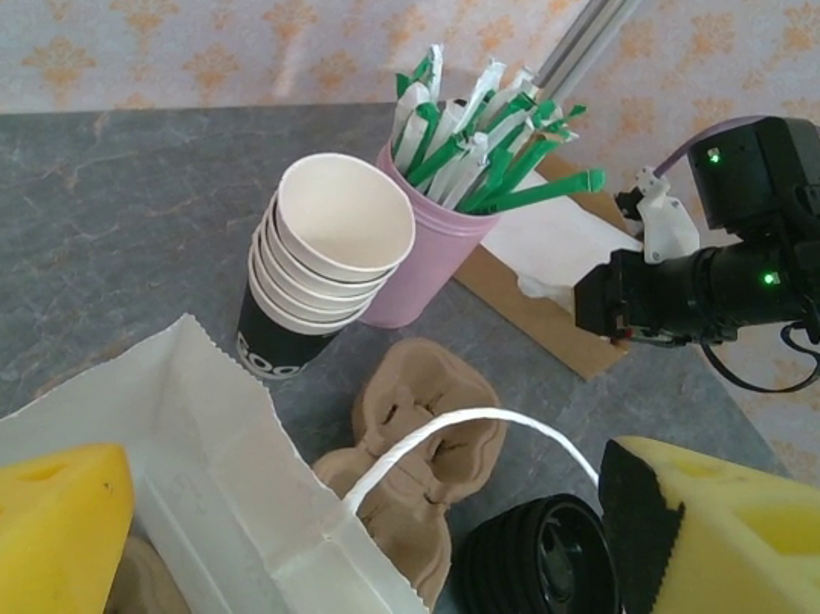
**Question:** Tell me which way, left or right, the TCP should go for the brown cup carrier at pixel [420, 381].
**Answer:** Right

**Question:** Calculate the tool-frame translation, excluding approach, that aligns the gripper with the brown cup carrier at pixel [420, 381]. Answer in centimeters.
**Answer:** Right by 5 cm, down by 23 cm

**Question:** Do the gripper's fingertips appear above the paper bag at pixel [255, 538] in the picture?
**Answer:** Yes

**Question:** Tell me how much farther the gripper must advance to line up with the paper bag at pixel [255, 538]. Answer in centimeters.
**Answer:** 6 cm

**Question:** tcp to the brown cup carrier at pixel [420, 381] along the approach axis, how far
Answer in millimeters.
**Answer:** 311 mm

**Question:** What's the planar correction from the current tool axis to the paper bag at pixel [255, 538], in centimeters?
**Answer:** Left by 3 cm, down by 10 cm

